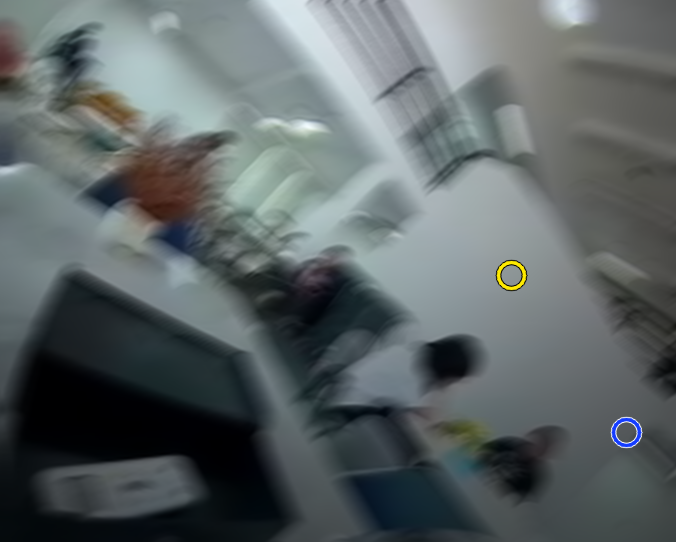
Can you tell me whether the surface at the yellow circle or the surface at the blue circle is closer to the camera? The surface at the blue circle.
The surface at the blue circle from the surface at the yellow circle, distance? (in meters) Roughly 1.81 m.
